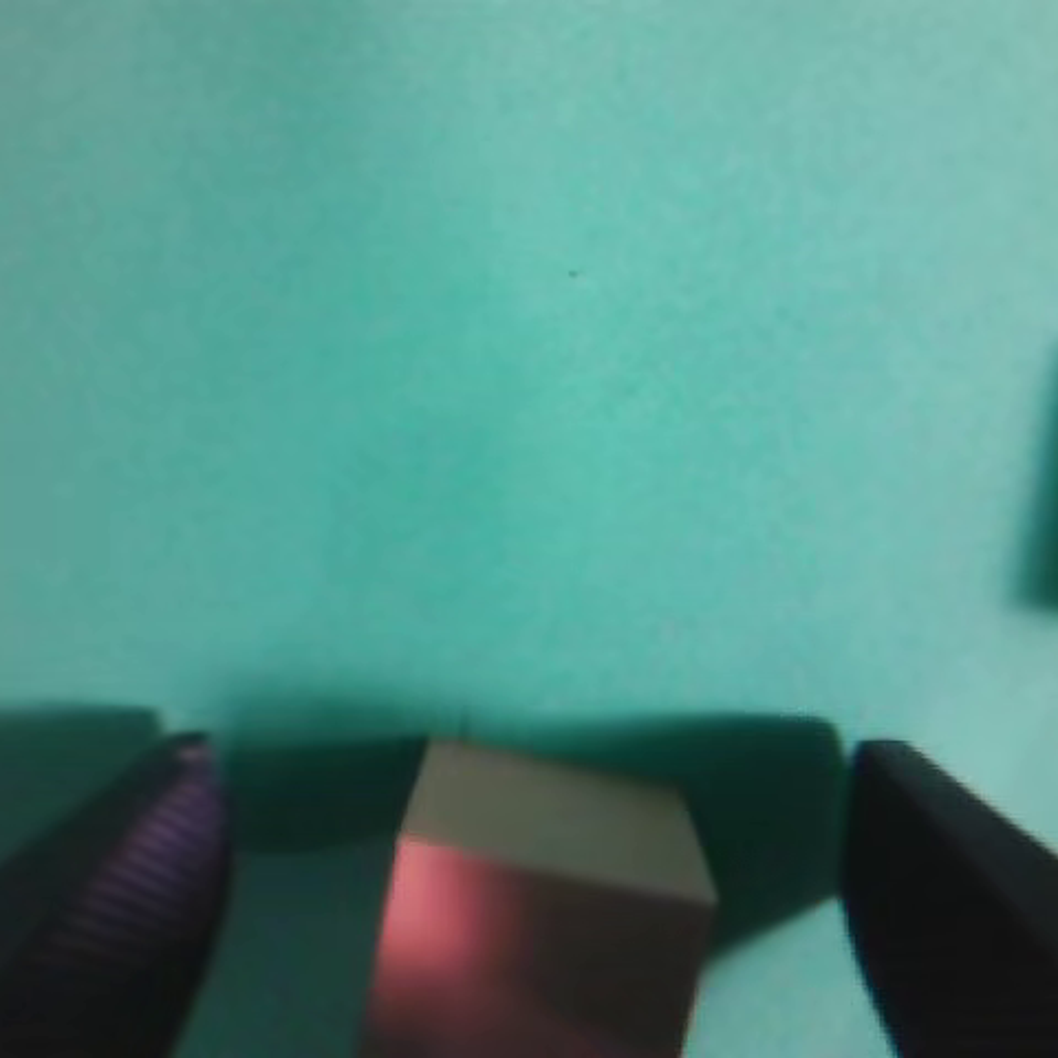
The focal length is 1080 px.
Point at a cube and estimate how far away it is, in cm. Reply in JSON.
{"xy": [549, 898], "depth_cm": 9.8}
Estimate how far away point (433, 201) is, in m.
0.124
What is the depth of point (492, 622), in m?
0.129
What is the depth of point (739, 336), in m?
0.124
